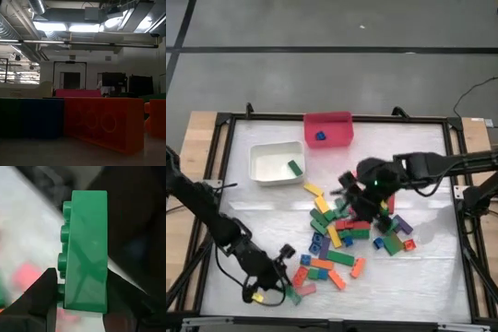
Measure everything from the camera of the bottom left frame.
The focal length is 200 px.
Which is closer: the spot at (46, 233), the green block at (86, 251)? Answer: Pretty sure it's the green block at (86, 251).
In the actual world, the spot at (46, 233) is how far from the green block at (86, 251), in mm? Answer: It comes to 161 mm.
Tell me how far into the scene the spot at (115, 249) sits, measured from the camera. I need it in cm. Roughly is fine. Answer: Close to 25 cm.
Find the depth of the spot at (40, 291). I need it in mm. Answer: The spot at (40, 291) sits about 76 mm away.
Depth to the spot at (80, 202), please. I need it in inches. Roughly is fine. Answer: Estimated at 4 in.
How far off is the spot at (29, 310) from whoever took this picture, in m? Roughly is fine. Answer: About 0.06 m from the camera.
